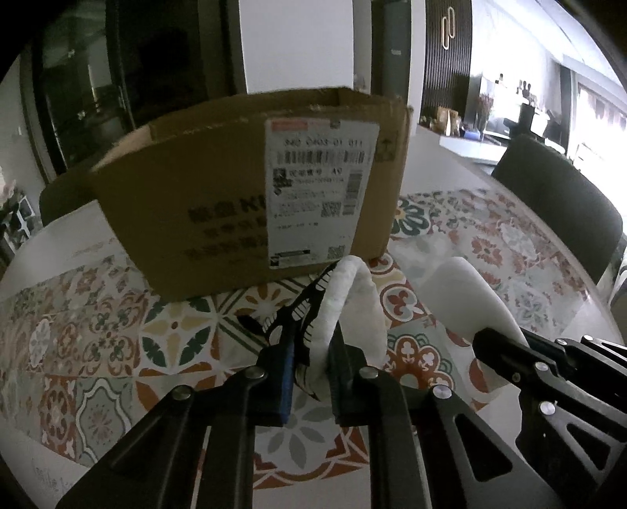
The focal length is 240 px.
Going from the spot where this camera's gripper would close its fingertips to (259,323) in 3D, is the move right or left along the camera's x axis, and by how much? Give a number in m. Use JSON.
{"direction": "left", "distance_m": 0.043}

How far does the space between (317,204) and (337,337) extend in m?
0.104

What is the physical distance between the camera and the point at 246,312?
0.680 ft

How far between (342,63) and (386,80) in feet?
6.944

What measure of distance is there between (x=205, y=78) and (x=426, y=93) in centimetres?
210.1

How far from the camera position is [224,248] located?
0.181 meters

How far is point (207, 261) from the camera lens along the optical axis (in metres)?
0.185

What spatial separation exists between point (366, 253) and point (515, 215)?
330 millimetres

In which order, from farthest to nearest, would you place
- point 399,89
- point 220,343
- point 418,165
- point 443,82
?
point 399,89 > point 443,82 > point 418,165 > point 220,343

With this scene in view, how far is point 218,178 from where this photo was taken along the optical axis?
137 mm

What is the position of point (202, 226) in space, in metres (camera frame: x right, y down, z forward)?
(-0.078, -0.029, 0.159)

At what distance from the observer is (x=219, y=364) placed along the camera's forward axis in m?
0.173

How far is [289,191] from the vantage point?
15.9 centimetres

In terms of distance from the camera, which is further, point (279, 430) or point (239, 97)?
point (239, 97)

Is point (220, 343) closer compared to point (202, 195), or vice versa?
point (202, 195)

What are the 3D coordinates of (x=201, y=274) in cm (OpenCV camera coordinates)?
(-9.5, 0.7, 19.4)

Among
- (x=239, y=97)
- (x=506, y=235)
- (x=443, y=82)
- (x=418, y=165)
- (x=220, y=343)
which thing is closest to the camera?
(x=220, y=343)

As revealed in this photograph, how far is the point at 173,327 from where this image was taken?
196 millimetres

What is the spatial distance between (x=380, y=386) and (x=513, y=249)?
327mm

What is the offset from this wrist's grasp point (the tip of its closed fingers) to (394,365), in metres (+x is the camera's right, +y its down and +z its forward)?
(0.065, 0.043, 0.037)

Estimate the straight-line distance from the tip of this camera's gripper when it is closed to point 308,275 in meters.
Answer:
0.106

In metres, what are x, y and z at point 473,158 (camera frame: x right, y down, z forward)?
(1.781, -1.182, 1.999)

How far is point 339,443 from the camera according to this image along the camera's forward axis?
0.429ft

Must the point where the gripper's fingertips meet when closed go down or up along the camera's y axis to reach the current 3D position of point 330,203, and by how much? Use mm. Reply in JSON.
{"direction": "up", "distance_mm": 82}

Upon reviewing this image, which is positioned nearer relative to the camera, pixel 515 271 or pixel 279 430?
pixel 279 430

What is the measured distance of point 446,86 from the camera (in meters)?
1.728

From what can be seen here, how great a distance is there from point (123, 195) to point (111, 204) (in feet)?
0.046
